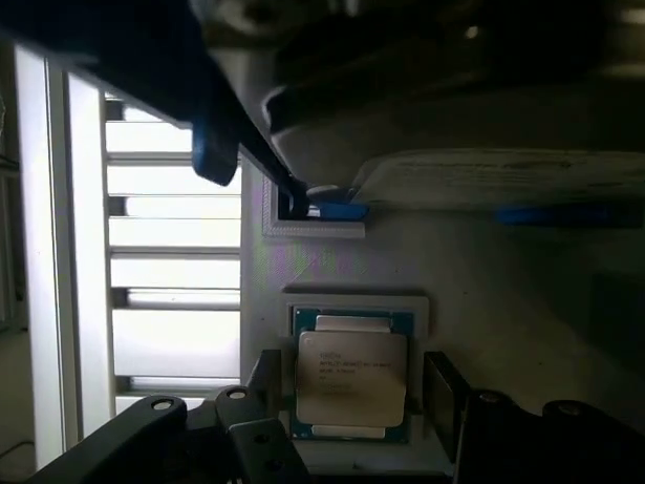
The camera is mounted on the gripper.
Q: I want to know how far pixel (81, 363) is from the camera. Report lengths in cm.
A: 18.2 centimetres
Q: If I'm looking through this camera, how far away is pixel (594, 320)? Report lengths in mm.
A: 168 millimetres
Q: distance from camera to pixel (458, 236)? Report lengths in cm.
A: 16.7 centimetres
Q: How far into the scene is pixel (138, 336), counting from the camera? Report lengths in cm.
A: 18.1 centimetres
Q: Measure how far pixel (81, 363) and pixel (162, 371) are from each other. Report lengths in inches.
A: 1.5 inches
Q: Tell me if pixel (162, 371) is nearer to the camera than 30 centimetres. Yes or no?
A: yes
